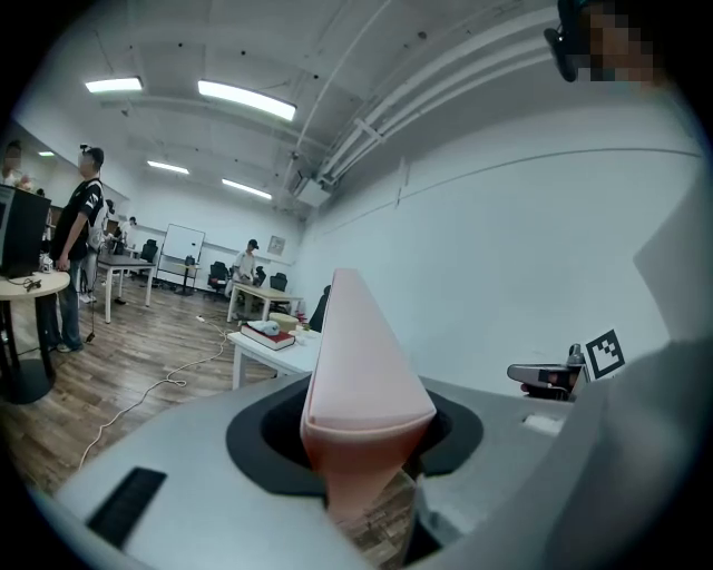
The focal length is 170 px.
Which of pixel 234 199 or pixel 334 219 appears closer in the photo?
pixel 334 219

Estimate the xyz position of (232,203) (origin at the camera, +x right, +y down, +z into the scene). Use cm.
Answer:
(-376.2, -252.4, 415.7)

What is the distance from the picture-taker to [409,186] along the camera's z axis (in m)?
1.495

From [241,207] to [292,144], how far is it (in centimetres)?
308.2

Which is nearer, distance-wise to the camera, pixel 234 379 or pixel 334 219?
pixel 234 379

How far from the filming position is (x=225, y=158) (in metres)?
2.943

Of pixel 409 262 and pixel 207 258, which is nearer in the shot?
pixel 409 262

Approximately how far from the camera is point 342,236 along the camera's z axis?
2.614m

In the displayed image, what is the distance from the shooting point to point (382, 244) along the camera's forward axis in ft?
5.555

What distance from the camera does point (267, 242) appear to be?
5015 millimetres

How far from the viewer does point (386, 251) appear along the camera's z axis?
1.621 metres

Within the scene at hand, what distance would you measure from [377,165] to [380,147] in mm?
433

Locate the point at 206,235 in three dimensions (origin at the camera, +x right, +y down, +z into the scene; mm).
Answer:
(-4413, -1496, 3918)

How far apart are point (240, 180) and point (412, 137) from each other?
4551mm

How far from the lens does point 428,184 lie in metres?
1.298

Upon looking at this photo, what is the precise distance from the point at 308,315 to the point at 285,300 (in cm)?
53.5

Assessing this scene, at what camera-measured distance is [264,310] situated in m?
2.588

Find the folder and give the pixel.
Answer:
(362, 367)
